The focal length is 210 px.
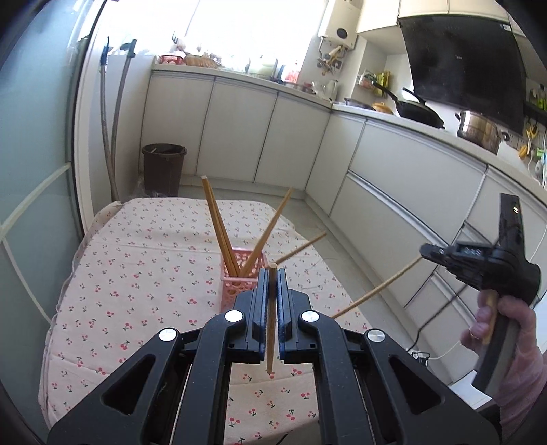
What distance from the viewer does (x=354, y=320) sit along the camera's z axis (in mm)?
398

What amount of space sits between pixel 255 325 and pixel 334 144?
136.7 centimetres

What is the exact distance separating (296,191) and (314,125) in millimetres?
518

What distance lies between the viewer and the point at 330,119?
129.6 cm

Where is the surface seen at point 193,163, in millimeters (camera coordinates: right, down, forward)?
(-512, -386, 1246)

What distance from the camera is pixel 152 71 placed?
0.833m

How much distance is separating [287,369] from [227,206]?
1.687 ft

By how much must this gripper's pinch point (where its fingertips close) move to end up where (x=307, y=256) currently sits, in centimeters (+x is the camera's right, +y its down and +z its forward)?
(9.4, 5.5, 43.6)

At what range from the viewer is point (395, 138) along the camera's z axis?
805 mm

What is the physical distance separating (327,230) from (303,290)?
0.930m

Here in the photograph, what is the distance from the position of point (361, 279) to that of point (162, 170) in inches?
45.14

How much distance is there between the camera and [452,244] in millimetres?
545

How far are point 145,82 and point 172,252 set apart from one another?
1054 mm

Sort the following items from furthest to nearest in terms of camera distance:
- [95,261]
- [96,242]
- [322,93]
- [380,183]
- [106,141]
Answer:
[322,93]
[380,183]
[106,141]
[96,242]
[95,261]

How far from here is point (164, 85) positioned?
3.006ft

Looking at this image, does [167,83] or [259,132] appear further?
[259,132]

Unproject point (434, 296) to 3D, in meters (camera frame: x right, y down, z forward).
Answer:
(0.600, 0.273, 0.584)

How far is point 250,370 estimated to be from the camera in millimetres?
262

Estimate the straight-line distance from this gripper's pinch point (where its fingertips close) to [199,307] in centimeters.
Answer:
27.1

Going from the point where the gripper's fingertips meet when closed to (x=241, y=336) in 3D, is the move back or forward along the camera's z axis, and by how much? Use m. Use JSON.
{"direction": "back", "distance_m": 0.062}

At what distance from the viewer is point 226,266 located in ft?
1.081

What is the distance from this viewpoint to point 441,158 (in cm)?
58.5

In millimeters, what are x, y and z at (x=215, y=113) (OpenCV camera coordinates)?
(-350, -661, 1108)

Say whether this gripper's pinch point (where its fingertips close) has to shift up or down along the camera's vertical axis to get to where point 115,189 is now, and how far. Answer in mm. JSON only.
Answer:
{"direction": "up", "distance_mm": 148}

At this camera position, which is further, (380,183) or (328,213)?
(328,213)

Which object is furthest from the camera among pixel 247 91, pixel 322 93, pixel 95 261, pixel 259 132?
pixel 322 93

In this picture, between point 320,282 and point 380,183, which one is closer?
point 320,282
